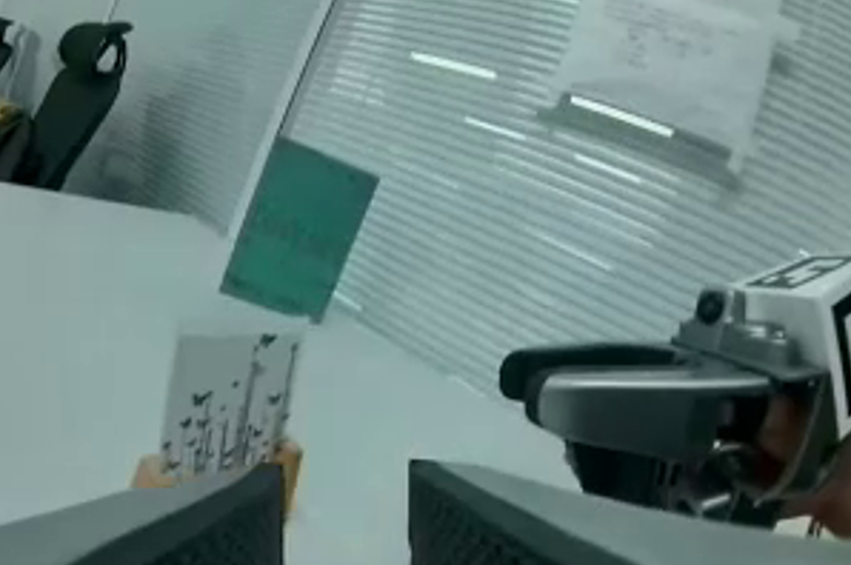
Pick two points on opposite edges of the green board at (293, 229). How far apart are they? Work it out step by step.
True size ≈ 16.1 cm
Edges: (250, 213), (348, 250)
Size in pixels = √((348 − 250)² + (250 − 213)²) = 105 px
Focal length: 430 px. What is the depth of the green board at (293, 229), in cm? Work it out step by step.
Distance = focal length × true size / size in pixels = 430 × 16.1 / 105 = 65.9 cm
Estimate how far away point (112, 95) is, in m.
0.942
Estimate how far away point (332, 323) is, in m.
0.723
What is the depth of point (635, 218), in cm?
60.2
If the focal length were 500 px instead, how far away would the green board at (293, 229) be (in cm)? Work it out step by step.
Distance = focal length × true size / size in pixels = 500 × 16.1 / 105 = 76.7 cm
